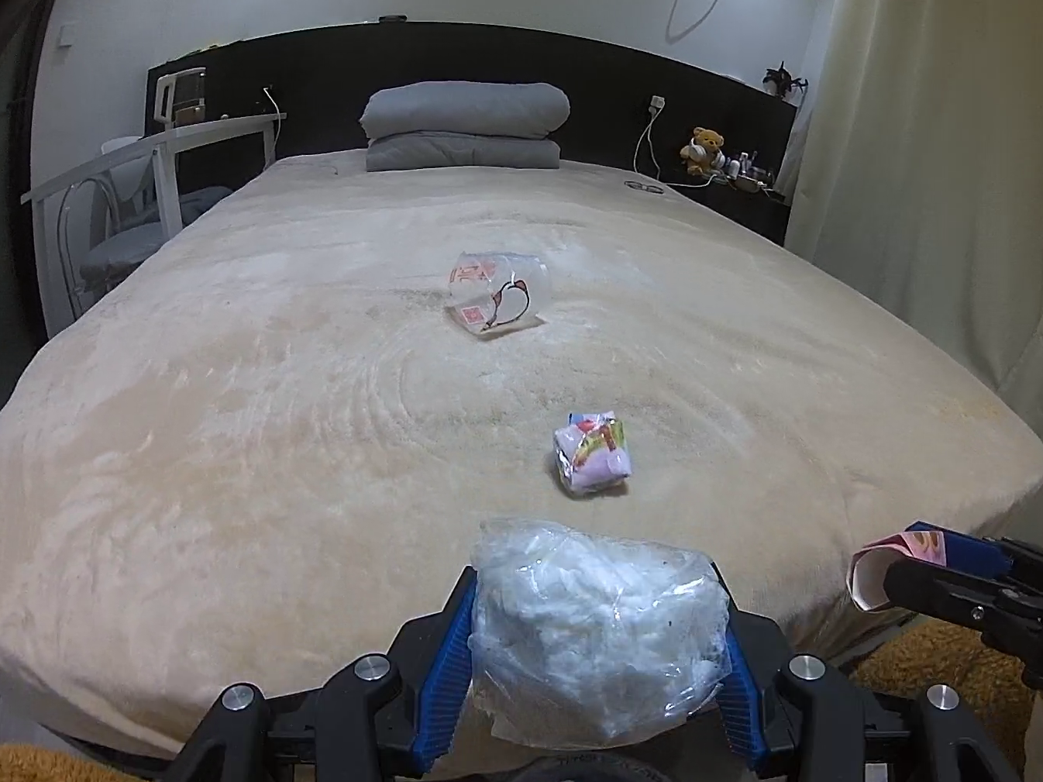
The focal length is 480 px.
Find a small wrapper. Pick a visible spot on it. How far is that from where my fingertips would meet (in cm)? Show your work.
Where the fingertips would meet: at (591, 584), depth ~ 13.1 cm
Small wrapper: at (593, 460), depth ~ 29.8 cm
Forward = object depth - fingertip depth = 29.8 - 13.1 = 16.7 cm
Right of the fingertips ~ 0.1 cm
Down from the fingertips ~ -3.4 cm
Total distance = sqrt(forward**2 + right**2 + down**2) = sqrt(16.7**2 + 0.1**2 + (-3.4)**2) = 17.0 cm
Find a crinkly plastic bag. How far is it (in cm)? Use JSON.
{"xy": [599, 633], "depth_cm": 7.8}
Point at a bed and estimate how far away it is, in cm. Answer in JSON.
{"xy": [204, 424], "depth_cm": 25.9}
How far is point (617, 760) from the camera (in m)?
0.449
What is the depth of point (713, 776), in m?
0.574
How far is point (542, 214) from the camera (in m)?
0.715
